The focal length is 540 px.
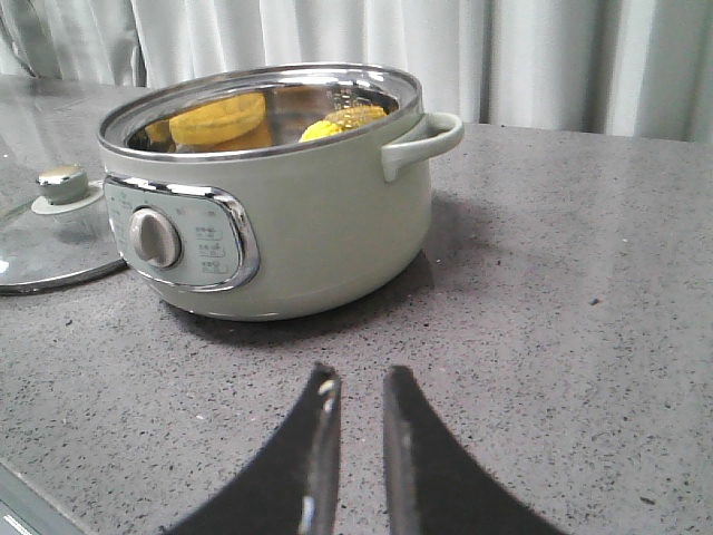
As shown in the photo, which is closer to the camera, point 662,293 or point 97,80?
point 662,293

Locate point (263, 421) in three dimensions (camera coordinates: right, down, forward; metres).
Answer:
(-0.056, 0.095, 0.315)

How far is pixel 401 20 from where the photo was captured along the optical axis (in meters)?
0.71

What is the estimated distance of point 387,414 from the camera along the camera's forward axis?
0.337 feet

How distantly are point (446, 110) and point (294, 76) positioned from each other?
306 mm

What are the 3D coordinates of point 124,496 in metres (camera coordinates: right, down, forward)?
(-0.121, 0.123, 0.281)

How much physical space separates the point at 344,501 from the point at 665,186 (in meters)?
0.43

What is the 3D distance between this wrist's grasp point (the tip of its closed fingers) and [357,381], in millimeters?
222

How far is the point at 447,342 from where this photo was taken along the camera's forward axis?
0.36m

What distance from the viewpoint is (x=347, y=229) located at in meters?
0.35

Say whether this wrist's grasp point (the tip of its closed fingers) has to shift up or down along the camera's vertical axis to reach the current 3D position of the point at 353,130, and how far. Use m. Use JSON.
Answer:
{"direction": "up", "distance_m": 0.107}

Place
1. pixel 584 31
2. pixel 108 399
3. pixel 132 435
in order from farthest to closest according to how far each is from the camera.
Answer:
1. pixel 584 31
2. pixel 108 399
3. pixel 132 435

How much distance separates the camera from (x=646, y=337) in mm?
345

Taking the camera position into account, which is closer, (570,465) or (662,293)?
(570,465)

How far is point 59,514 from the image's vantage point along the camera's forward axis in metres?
0.28

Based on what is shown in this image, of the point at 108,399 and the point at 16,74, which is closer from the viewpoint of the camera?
the point at 108,399

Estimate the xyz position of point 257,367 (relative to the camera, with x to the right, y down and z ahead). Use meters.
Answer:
(-0.067, 0.072, 0.353)

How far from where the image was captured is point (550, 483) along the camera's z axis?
0.865ft

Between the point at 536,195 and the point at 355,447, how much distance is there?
337 millimetres

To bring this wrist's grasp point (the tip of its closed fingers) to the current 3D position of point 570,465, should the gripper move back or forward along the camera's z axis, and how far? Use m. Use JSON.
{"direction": "forward", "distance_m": 0.154}

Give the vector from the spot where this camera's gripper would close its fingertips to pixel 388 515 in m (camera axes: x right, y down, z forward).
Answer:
(0.012, 0.090, 0.141)

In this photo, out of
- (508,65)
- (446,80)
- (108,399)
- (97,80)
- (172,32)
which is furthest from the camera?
(97,80)

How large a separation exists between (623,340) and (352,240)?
0.18 m

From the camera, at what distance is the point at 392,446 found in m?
0.10

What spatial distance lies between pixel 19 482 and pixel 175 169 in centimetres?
19.1

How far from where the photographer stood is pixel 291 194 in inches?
12.91

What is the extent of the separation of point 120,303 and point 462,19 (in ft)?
1.72
